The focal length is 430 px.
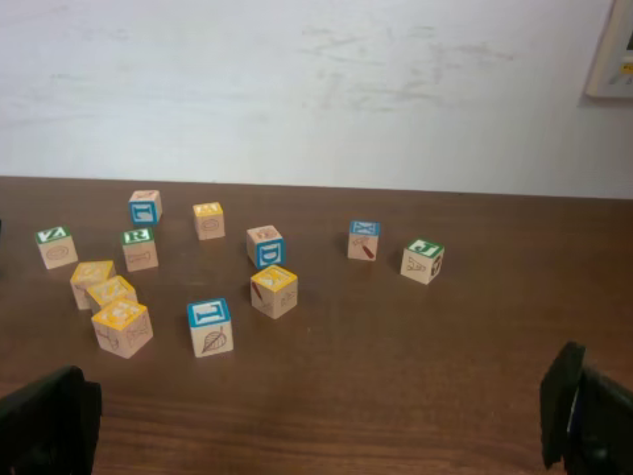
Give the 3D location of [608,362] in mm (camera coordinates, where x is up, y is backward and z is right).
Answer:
(-98, -344, 229)

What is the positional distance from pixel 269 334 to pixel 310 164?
0.320 meters

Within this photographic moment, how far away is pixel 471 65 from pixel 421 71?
0.061 m

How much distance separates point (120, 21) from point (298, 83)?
23.6 centimetres

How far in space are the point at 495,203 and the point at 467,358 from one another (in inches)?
12.64

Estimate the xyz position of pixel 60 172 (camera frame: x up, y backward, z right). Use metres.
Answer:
(0.099, -0.626, -0.388)

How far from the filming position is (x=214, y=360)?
0.327 m

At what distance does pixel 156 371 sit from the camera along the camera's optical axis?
1.036ft

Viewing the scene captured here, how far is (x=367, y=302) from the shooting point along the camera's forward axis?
1.304 feet

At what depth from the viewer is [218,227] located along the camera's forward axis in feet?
1.603

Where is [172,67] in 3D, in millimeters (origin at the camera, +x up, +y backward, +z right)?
(222, -549, -189)

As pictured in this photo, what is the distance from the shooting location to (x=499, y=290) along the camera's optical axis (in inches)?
16.64

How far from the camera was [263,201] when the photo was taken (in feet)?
1.904

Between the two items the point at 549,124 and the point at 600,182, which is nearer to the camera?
the point at 549,124

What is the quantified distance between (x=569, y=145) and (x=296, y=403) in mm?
518

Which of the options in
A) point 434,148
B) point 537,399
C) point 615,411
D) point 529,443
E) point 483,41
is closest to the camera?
point 615,411

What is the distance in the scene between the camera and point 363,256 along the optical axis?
1.508ft

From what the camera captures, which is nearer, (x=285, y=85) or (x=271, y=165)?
(x=285, y=85)

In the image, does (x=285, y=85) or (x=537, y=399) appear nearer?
(x=537, y=399)

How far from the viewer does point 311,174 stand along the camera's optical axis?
2.041 ft

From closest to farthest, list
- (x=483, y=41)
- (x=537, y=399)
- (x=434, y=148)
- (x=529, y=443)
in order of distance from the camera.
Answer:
(x=529, y=443) → (x=537, y=399) → (x=483, y=41) → (x=434, y=148)

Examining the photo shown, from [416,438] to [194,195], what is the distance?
434mm

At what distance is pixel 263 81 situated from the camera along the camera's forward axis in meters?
0.556
